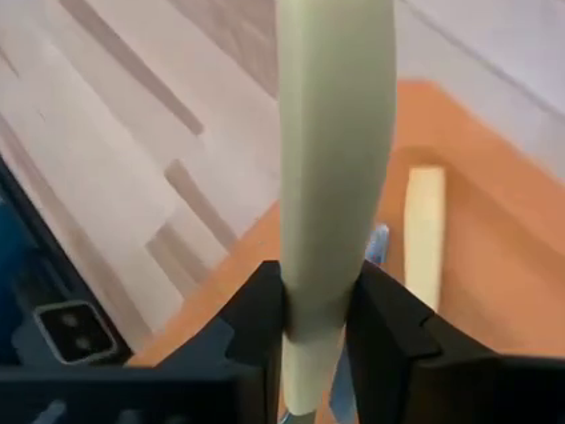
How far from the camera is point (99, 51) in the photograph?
324mm

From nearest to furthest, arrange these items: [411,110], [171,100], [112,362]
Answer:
[411,110], [112,362], [171,100]

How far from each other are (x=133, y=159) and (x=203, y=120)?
61 millimetres

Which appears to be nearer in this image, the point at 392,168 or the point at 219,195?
the point at 392,168

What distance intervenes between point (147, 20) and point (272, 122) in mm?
132

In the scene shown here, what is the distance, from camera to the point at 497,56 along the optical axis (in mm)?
224

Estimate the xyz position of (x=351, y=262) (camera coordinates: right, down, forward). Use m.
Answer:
(0.013, 0.009, 0.083)

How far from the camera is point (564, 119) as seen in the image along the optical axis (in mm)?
211

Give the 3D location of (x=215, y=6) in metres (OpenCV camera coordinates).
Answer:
(-0.046, -0.140, 0.289)

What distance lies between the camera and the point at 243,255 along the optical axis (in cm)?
26.5

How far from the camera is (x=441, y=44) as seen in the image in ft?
0.768

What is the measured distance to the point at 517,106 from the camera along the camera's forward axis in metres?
0.219

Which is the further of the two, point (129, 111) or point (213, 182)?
point (129, 111)

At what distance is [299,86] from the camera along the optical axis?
2.55 inches

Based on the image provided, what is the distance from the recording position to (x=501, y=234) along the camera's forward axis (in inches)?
8.53

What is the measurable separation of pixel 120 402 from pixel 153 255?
10.48 inches

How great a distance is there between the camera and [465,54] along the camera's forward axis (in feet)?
0.752

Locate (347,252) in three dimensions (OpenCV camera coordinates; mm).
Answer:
(12, 8, 81)

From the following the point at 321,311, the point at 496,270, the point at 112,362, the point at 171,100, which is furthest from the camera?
the point at 171,100

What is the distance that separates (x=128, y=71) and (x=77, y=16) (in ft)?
0.254

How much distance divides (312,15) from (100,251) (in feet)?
0.938

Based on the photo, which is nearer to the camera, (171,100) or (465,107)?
(465,107)

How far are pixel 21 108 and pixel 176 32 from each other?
0.521 ft
